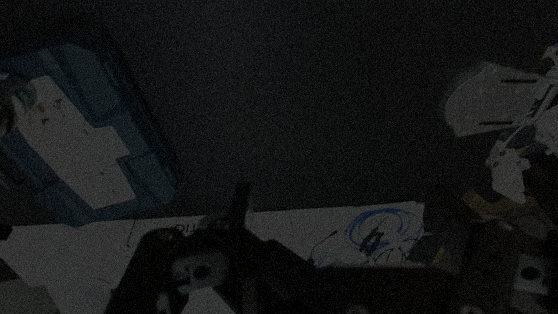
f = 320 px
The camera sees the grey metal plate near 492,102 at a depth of 0.795 m.
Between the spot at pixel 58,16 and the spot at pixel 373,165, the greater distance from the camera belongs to the spot at pixel 373,165.
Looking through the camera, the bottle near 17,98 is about 0.480 m away.
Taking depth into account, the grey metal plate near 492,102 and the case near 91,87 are 0.883 m apart.
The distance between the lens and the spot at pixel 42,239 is 0.837 m.
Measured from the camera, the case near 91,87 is 0.538 m away.
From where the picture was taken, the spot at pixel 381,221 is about 1.024 m away.
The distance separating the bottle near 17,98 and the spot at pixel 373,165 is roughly 0.764 m.
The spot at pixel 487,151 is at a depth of 0.906 m.
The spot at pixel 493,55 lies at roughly 0.723 m from the camera.
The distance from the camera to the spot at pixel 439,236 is 0.147 m.
